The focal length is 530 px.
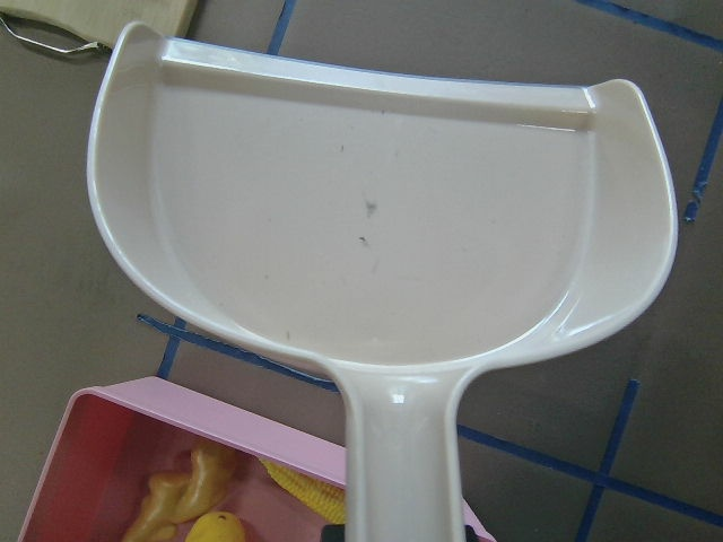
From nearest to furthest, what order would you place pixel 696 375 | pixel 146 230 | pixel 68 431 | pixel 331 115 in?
pixel 146 230 → pixel 331 115 → pixel 68 431 → pixel 696 375

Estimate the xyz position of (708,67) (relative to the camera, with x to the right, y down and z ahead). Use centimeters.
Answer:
(30.9, -18.4, 46.5)

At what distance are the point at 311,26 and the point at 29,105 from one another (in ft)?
0.866

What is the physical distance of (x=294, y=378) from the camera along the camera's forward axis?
0.468 m

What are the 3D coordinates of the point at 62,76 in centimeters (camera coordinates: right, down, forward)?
(-27.0, -17.9, 47.2)

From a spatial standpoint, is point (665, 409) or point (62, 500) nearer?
point (62, 500)

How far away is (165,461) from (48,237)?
226 millimetres

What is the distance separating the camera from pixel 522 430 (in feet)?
1.522

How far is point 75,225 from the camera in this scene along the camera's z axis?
472 millimetres

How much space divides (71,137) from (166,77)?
29.3 centimetres

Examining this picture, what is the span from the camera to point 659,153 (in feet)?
0.744

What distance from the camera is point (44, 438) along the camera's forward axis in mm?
471

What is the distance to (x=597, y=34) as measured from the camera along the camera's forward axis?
466 millimetres

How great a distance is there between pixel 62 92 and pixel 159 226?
0.354 metres

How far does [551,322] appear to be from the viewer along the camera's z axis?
20.9cm

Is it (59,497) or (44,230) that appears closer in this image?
(59,497)

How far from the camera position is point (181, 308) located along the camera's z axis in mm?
179

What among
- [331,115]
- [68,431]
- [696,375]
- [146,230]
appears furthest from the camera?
[696,375]

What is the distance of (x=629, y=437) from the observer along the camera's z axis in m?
0.462

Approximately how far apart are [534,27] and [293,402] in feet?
1.302

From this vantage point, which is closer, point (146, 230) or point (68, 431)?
point (146, 230)

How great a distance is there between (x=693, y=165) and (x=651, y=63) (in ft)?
0.321

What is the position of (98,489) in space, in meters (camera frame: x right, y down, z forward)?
(-0.226, 0.185, 0.450)
